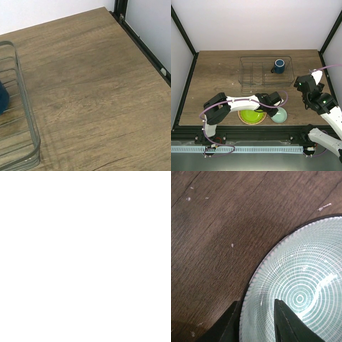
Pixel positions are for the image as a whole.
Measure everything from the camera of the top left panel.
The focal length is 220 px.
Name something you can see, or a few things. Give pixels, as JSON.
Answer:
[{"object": "wire dish rack", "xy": [27, 124]}]

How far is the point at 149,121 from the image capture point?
43.4 centimetres

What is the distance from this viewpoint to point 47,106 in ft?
1.506

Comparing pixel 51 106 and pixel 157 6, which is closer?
pixel 51 106

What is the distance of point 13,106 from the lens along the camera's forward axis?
46.0 centimetres

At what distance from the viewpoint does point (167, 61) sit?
1.876 feet

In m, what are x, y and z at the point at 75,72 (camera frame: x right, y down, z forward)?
(-0.024, -0.031, 0.520)

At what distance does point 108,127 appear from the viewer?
0.427 meters

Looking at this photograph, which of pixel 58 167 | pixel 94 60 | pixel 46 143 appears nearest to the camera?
pixel 58 167

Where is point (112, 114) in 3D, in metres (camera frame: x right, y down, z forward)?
(0.055, 0.060, 0.446)

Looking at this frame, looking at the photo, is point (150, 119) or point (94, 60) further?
point (94, 60)

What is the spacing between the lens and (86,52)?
1.844 ft

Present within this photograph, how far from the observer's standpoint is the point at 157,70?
1.725ft

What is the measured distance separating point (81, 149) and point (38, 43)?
32.3cm

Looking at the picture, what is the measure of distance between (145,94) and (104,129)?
4.94 inches

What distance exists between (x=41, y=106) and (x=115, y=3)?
42.1 centimetres

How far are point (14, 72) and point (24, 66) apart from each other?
0.031 meters

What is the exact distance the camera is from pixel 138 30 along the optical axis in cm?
66.8
